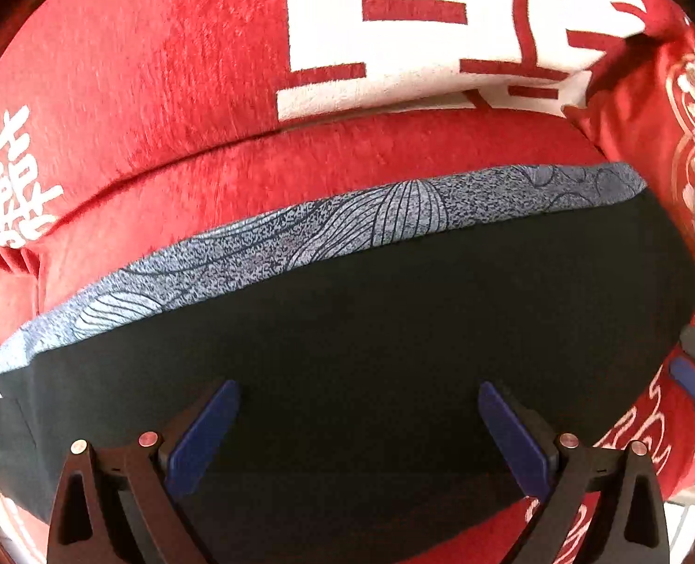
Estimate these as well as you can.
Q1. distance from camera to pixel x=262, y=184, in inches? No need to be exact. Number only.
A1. 6

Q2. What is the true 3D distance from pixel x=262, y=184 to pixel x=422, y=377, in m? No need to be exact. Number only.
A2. 0.13

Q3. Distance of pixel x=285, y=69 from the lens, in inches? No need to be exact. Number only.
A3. 5

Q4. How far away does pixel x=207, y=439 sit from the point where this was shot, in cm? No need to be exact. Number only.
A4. 8

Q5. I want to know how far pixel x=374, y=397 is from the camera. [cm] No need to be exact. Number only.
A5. 11

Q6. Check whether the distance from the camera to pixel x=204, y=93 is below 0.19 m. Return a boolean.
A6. True

